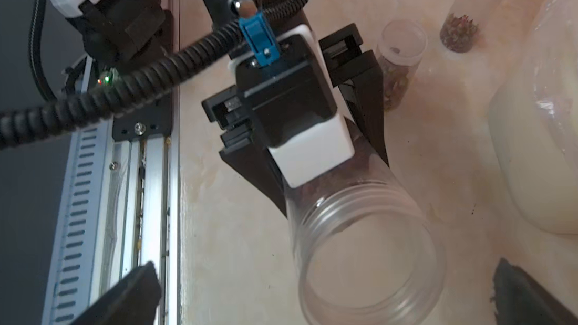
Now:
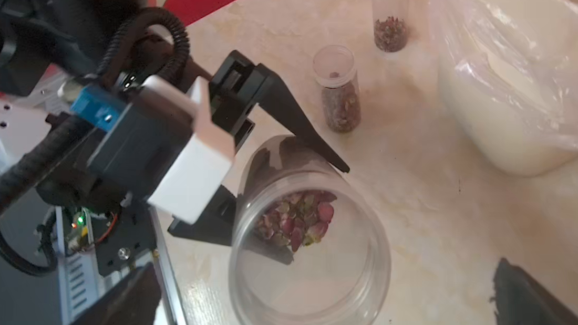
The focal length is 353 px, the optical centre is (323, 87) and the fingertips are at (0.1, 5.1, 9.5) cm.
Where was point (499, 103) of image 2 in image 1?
[565, 155]
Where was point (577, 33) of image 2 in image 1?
out of view
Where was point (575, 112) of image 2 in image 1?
out of view
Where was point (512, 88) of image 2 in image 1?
out of view
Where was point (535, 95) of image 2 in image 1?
out of view
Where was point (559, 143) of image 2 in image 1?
out of view
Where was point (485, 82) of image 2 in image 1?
[562, 129]
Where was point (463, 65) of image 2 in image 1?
[547, 104]
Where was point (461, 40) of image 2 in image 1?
[554, 76]
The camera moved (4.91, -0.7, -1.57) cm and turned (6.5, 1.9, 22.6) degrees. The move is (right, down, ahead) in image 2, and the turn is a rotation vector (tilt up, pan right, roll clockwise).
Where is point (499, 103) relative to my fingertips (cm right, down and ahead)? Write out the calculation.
Match in image 1: (565, 155)
Lens distortion: small
Corrected for the turn = (565, 155) rotated by (-6.5, -1.9, -22.6) degrees = (566, 98)
Parallax in x = 566 - 499 = 67 px
Pixels from centre = 566 - 323 = 243 px
Depth = (focal length * move right - pixels from centre * move ahead) / parallax = (353 * 4.91 - 243 * (-1.57)) / 67 = (1733.23 - (-381.51)) / 67 = 2114.74 / 67 = 31.6 cm
Right of the camera = (x - centre x) * depth / focal length = (499 - 323) * 31.6 / 353 = 15.8 cm
Down from the camera = (y - centre y) * depth / focal length = (103 - 87) * 31.6 / 353 = 1.4 cm
From the fingertips = (right, down, depth) - fingertips = (15.8, 1.4, 31.6) - (0.1, 5.1, 9.5) = (15.7, -3.7, 22.1) cm
Between the fingers? no
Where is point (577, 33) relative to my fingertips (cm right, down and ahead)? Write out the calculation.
Match in image 1: out of view, so can't triangulate
Depth by eye ≈ 23.2 cm
Right of the camera ≈ 16.7 cm
Down from the camera ≈ -3.3 cm
From the fingertips = (right, down, depth) - fingertips = (16.7, -3.3, 23.2) - (0.1, 5.1, 9.5) = (16.6, -8.4, 13.7) cm
Between the fingers? no
